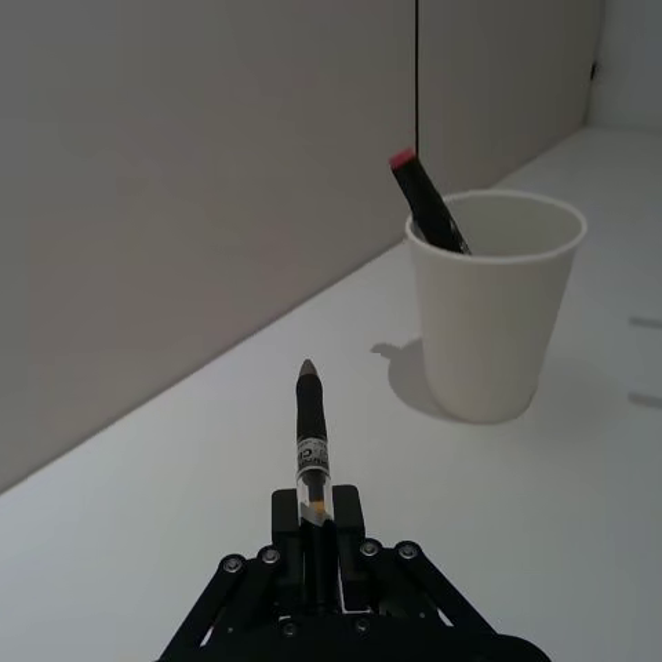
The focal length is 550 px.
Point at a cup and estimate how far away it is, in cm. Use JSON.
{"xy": [490, 302], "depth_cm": 26.3}
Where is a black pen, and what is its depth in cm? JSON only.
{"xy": [312, 479], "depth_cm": 17.5}
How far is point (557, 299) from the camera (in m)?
0.268
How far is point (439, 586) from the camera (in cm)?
13.8
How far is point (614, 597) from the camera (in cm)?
22.1
